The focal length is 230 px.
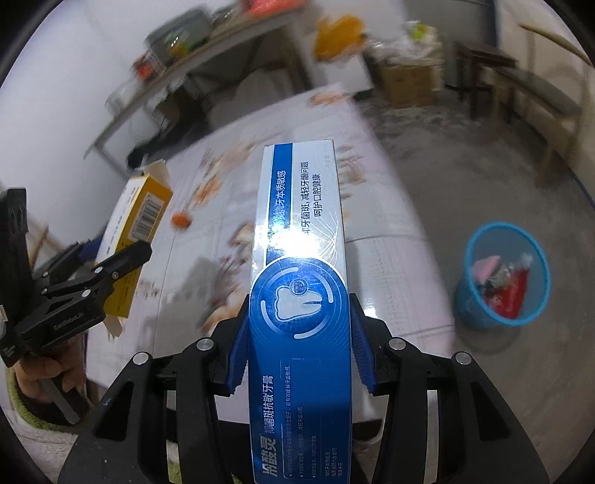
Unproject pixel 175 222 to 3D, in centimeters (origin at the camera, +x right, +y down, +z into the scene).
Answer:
(-21.1, -3.7, 33.6)

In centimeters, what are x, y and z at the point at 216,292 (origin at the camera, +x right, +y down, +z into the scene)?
(-9.7, 5.2, 24.0)

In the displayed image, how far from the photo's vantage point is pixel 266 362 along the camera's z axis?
89 millimetres

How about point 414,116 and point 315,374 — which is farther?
point 414,116

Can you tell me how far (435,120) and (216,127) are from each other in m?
1.179

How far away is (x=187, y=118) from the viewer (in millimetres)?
976

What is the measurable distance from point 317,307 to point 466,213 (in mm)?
813

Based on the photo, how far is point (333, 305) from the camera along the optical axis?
9.6 cm

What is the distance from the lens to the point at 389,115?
1.091 meters

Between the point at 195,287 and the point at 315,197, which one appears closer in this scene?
the point at 315,197

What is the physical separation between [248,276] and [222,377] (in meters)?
0.177

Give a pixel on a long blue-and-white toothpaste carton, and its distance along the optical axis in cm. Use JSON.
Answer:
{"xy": [299, 283], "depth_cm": 10.1}

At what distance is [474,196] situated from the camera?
0.678 metres

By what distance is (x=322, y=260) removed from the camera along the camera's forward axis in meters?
0.105

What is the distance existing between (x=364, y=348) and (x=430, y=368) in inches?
1.07

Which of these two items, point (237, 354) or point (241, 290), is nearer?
point (237, 354)

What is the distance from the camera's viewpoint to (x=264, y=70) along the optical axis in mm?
1050

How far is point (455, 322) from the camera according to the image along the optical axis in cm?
51.0
